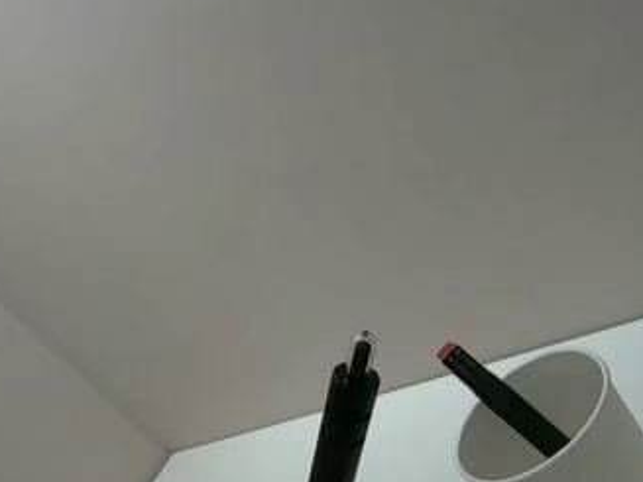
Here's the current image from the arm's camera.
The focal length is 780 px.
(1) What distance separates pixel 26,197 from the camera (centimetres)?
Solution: About 79.7 cm
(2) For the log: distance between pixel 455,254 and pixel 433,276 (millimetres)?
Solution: About 33 mm
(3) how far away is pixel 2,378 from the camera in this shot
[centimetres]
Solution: About 88.5 cm
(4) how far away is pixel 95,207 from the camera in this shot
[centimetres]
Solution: About 76.4 cm
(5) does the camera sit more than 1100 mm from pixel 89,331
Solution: Nope
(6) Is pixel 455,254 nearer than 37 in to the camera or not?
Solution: Yep
